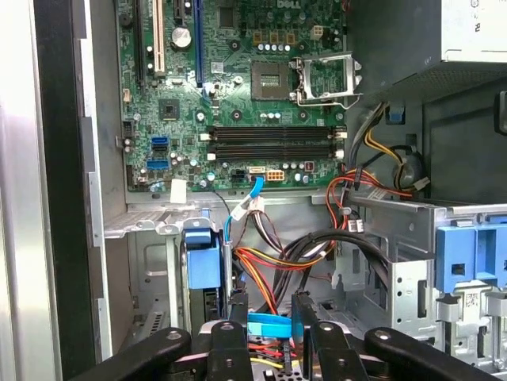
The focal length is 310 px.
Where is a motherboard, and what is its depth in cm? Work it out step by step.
Pixel: (224, 111)
Endpoints: (121, 96), (333, 96)
Size in the image = 333 - 121 = 212 px
Actual size ~ 22.6 cm
Distance from the camera = focal length * actual size / size in the image = 310 * 22.6 / 212 = 33.0 cm
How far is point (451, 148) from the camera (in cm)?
34.5
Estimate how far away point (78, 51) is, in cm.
17.6
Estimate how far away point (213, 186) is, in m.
0.348
